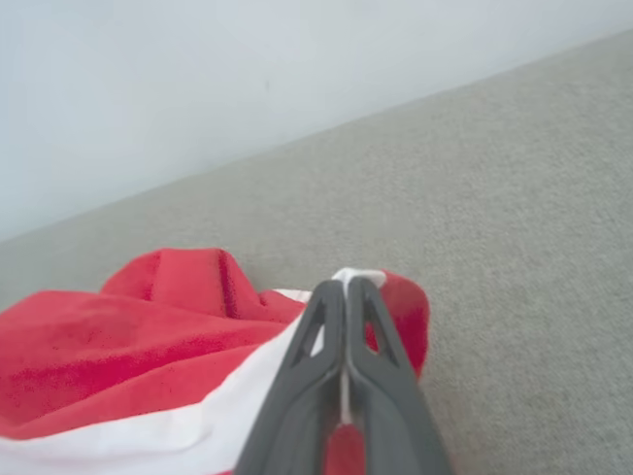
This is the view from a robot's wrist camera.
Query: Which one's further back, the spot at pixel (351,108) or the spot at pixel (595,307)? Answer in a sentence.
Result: When the spot at pixel (351,108) and the spot at pixel (595,307) are compared by camera distance, the farther is the spot at pixel (351,108).
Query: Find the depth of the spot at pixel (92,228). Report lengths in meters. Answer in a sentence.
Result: The photo places the spot at pixel (92,228) at a depth of 0.451 m.
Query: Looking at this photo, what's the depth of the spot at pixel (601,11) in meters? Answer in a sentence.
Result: The spot at pixel (601,11) has a depth from the camera of 0.471 m.
